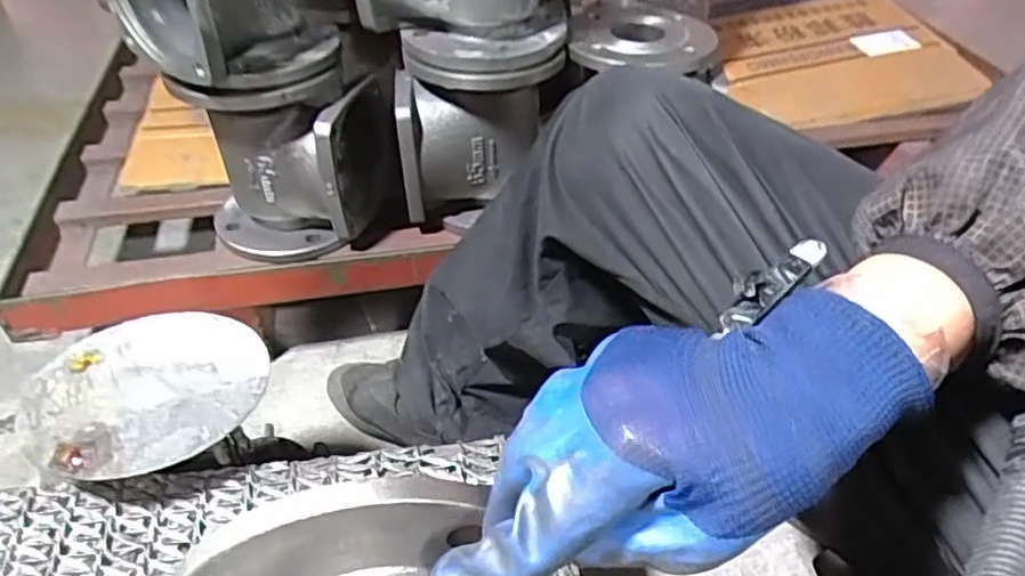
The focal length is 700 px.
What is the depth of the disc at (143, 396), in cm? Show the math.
Edges: (20, 437), (268, 349)
Physical size: about 19.2 cm
Apparent size = sqrt((268 - 20)^2 + (437 - 349)^2) = 263 px
Depth = focal length * physical size / apparent size = 700 * 19.2 / 263 = 51.1 cm
